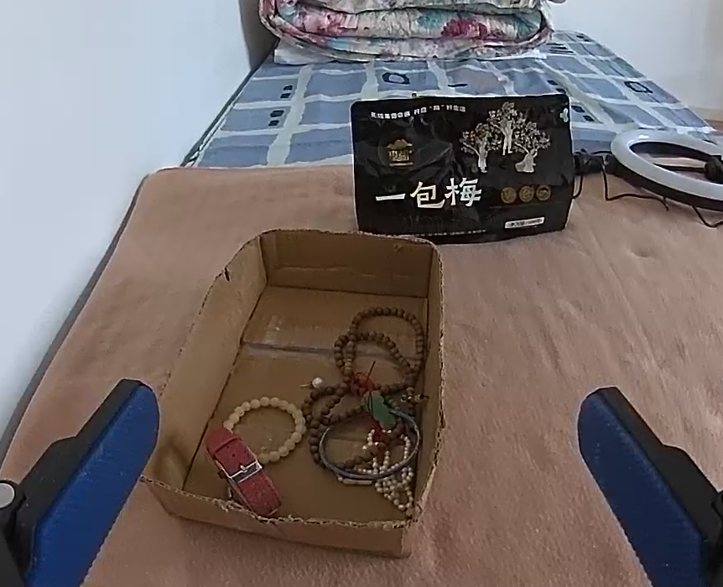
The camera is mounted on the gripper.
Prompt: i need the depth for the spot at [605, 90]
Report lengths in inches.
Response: Around 39.5 in

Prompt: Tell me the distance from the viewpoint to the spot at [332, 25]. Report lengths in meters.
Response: Around 1.087 m

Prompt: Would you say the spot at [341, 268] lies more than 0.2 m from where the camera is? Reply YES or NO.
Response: YES

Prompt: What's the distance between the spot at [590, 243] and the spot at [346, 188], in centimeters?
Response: Around 30.0 cm

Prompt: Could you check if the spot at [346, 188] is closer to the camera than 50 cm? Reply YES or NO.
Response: NO

